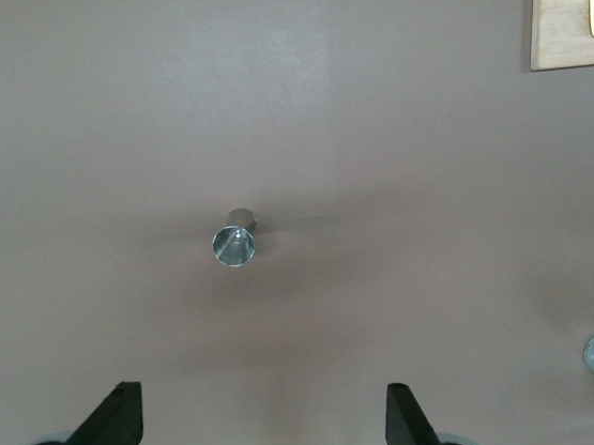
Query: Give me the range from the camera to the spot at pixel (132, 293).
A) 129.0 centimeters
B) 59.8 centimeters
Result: B
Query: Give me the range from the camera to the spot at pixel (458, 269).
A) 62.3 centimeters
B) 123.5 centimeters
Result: A
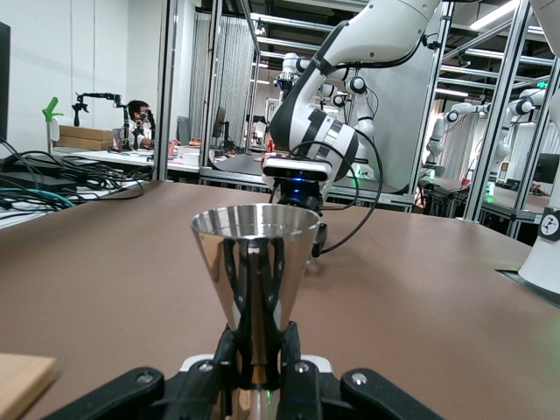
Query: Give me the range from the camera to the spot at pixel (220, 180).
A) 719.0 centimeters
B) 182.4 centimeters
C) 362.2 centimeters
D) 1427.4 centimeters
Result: B
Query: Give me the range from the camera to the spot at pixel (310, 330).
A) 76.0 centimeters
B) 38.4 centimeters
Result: B
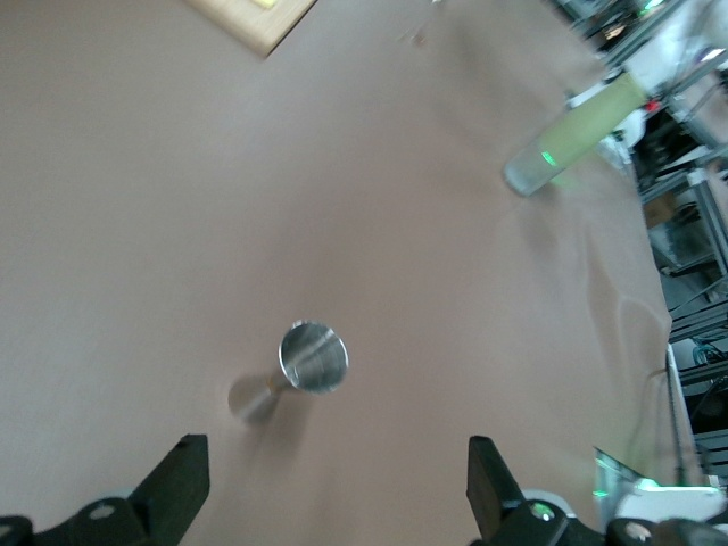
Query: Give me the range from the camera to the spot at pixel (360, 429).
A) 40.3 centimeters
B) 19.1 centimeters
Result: A
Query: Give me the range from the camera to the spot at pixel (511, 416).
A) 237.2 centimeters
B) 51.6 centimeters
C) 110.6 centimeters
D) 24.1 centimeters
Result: B
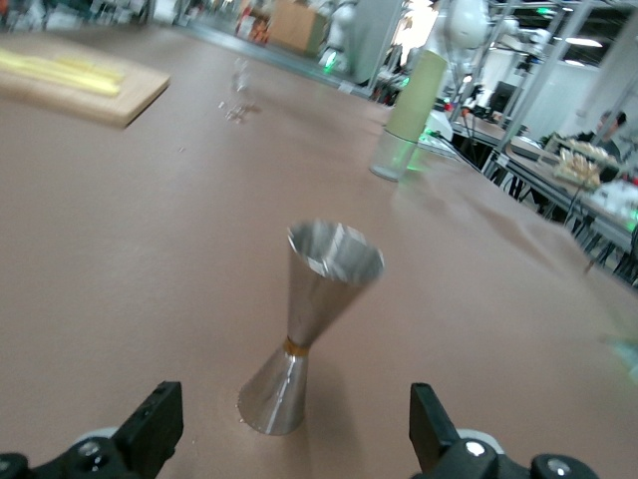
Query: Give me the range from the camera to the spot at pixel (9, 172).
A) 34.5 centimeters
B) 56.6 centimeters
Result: A
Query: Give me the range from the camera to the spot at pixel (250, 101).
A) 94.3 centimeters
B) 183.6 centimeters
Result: A
